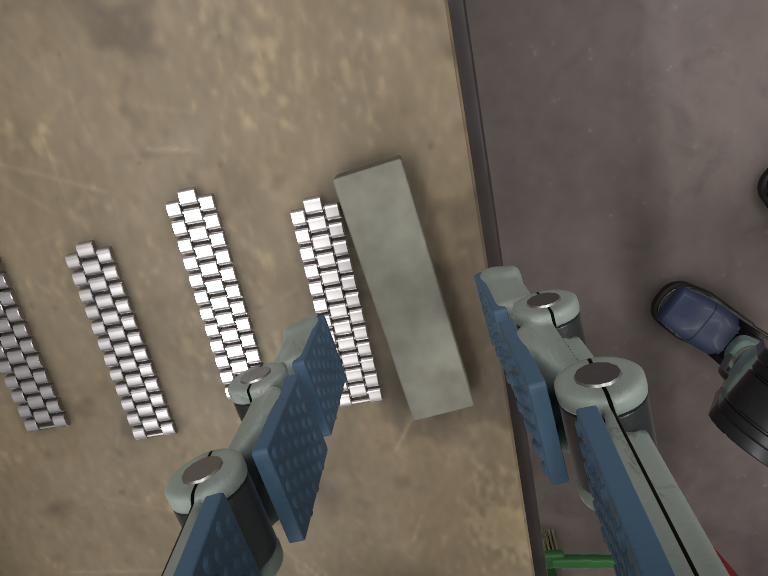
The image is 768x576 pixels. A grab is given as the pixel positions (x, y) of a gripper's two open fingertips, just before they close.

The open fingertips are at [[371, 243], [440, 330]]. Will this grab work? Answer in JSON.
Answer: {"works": false, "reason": "too_narrow"}

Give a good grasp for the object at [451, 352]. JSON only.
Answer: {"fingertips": [[348, 307], [468, 273]]}

